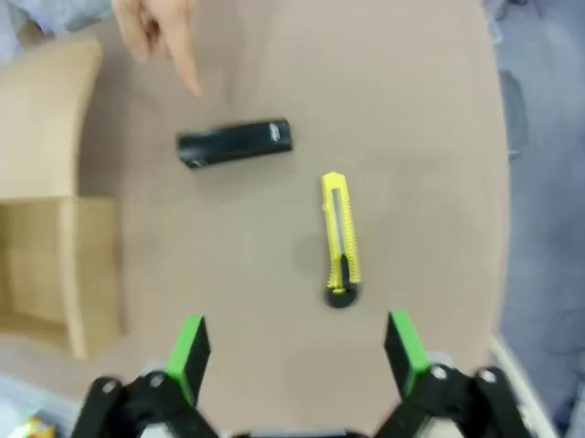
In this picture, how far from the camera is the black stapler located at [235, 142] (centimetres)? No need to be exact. Roughly 32 cm.
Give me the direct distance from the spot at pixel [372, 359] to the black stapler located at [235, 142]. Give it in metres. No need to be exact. Approximately 0.29 m.
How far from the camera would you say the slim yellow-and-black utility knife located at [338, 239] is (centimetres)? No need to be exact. It's 36 cm away.
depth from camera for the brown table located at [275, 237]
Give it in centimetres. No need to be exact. 36 cm.
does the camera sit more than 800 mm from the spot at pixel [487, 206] No.
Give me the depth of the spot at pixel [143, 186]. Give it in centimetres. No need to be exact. Roughly 37 cm.
